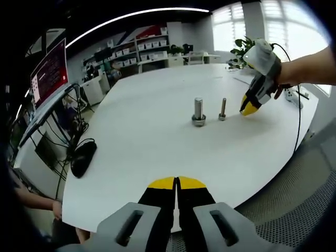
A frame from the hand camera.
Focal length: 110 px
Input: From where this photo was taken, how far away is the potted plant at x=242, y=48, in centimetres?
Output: ~66.0cm
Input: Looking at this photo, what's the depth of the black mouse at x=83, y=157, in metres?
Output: ~0.201m
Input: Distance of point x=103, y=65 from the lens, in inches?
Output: ~114.0in
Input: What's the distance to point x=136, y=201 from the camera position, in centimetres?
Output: ~14.4cm
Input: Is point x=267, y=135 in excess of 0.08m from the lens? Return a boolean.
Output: true
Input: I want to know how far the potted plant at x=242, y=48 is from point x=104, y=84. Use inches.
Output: ~160.7in
